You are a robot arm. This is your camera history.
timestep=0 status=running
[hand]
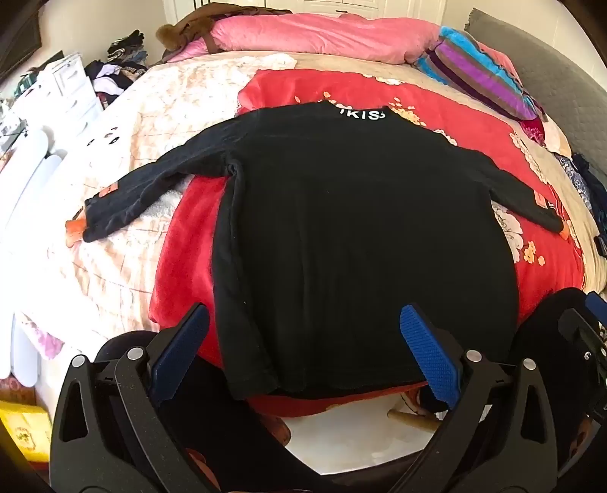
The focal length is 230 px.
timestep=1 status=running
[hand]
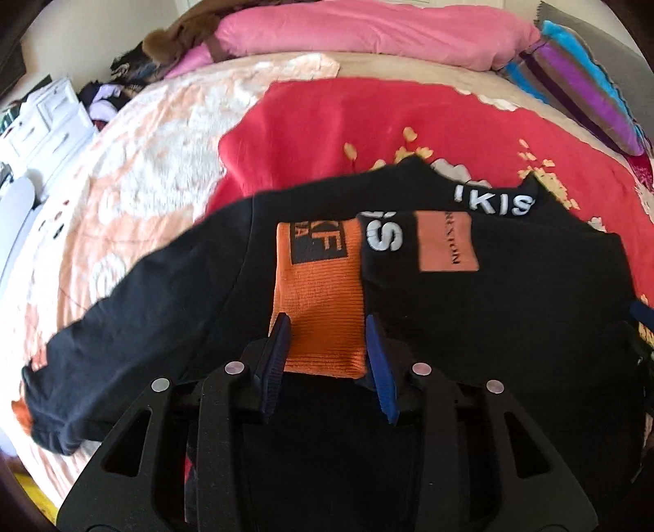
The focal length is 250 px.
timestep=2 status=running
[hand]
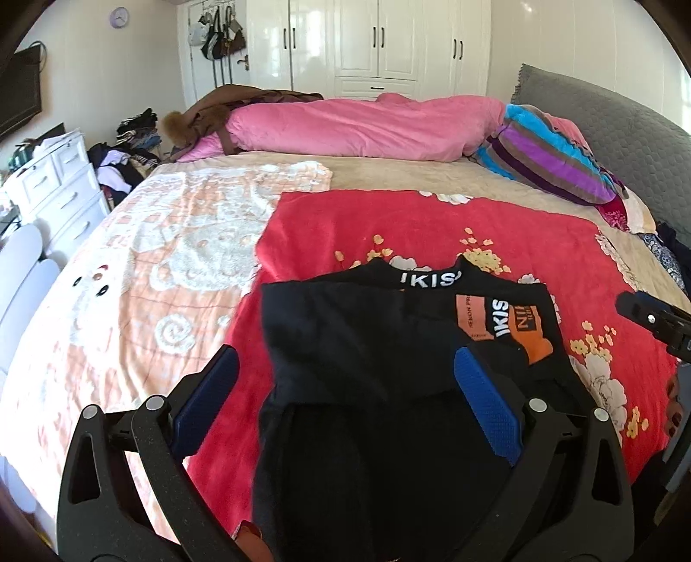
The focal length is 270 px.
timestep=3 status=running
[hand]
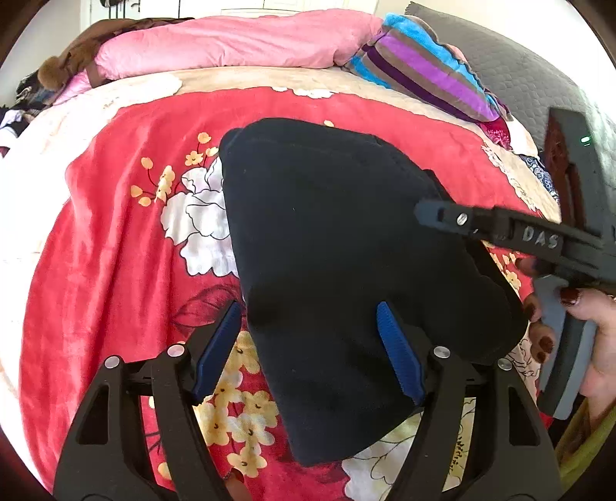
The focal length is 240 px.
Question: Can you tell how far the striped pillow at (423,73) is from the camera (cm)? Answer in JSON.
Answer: {"answer_cm": 49.3}

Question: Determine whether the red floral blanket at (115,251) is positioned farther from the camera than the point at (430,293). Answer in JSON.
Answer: {"answer": true}

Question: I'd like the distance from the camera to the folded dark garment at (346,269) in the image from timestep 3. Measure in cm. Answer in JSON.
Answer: {"answer_cm": 13.4}

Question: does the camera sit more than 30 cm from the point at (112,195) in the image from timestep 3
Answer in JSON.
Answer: {"answer": false}

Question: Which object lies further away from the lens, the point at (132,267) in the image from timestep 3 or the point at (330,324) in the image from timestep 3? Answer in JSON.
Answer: {"answer": "point at (132,267) in the image from timestep 3"}

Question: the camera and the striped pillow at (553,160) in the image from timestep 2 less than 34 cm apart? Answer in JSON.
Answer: {"answer": false}

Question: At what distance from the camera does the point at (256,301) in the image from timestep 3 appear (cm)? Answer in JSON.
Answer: {"answer_cm": 12.8}

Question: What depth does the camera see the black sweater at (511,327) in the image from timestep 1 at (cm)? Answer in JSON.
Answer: {"answer_cm": 11.6}

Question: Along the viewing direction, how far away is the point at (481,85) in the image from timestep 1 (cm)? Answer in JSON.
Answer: {"answer_cm": 38.2}

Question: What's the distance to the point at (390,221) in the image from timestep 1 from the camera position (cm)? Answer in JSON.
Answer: {"answer_cm": 14.4}

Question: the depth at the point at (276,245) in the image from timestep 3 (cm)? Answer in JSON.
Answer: {"answer_cm": 14.1}

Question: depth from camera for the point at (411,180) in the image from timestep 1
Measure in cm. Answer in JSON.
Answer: {"answer_cm": 17.4}

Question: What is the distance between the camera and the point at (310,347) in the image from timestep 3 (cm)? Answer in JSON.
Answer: {"answer_cm": 11.5}

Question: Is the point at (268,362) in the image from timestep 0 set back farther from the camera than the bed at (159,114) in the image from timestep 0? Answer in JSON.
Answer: {"answer": false}

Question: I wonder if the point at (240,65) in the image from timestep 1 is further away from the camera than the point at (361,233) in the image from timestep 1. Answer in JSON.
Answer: {"answer": true}

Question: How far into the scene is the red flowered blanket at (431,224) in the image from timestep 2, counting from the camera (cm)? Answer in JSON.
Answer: {"answer_cm": 46.1}

